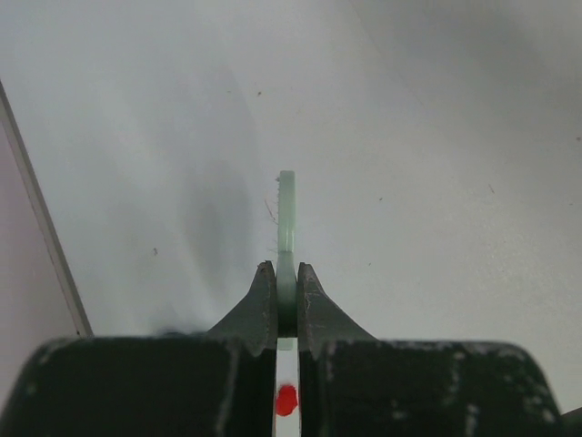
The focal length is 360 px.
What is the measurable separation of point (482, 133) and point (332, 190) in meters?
0.172

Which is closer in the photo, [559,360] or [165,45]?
[559,360]

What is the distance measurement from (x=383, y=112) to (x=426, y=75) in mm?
63

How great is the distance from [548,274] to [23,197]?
0.610 meters

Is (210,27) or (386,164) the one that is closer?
(386,164)

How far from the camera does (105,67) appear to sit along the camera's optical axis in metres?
0.425

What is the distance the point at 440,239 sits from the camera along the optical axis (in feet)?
1.243

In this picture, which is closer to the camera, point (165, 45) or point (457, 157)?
point (457, 157)

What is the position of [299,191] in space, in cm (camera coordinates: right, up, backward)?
(0.9, 3.0, -39.5)

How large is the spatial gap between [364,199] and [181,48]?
0.899 ft

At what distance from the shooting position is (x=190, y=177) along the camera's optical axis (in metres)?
0.408

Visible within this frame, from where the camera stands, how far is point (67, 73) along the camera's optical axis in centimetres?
42.9

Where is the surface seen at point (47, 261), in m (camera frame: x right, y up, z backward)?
(-0.306, -0.055, -0.448)

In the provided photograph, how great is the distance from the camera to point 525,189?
1.227ft

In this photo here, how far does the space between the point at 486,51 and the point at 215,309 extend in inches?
16.06

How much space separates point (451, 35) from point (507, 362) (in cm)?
43.9

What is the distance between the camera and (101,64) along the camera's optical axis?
1.396 feet

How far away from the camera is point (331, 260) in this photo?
38.8 cm

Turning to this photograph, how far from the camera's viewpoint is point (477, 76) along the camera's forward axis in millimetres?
386

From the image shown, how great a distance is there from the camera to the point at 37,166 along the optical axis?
0.426 m

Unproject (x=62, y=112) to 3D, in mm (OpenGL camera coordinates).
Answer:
(-273, 126, -426)
